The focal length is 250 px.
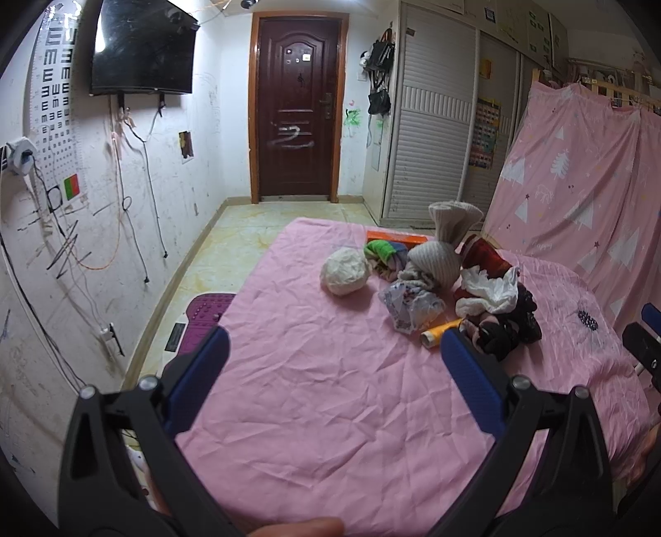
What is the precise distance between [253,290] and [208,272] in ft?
4.697

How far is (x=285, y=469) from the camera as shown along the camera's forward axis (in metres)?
0.123

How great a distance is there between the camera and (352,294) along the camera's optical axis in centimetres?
28.1

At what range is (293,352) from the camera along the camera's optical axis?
210mm

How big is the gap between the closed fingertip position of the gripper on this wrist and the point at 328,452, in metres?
0.095

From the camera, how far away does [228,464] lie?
11.9cm

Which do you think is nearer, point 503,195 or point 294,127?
point 503,195

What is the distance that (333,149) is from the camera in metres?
2.342

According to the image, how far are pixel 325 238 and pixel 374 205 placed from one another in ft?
6.581

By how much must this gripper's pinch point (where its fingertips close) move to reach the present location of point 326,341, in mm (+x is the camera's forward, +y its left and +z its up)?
(93, 7, -38)

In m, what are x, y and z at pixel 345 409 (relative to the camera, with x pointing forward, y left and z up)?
(0.167, -0.009, -0.110)

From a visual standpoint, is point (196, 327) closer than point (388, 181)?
Yes

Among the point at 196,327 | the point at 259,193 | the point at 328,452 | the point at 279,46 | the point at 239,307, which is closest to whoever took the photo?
the point at 328,452

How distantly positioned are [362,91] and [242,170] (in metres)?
1.421

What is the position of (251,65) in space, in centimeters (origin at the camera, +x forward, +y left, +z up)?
(174.3, 75.8, 179.6)

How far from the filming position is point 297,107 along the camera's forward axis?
2.102m

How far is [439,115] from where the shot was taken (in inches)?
66.43

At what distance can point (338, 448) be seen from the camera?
0.456 feet

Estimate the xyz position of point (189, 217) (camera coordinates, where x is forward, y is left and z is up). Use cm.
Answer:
(155.5, 100.8, 30.1)

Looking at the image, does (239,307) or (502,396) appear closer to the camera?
(502,396)

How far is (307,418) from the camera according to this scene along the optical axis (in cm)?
15.9

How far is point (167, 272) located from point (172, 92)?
40.62 inches

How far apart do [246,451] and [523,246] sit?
175.7cm

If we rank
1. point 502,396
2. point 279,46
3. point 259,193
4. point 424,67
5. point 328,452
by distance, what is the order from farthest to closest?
1. point 259,193
2. point 279,46
3. point 424,67
4. point 328,452
5. point 502,396

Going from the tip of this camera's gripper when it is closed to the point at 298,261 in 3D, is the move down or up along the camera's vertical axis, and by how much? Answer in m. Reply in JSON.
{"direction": "up", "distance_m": 0.035}

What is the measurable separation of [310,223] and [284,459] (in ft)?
1.135

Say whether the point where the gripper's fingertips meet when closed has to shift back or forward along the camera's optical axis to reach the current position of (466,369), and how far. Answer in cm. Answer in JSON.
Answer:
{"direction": "back", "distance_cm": 4.7}
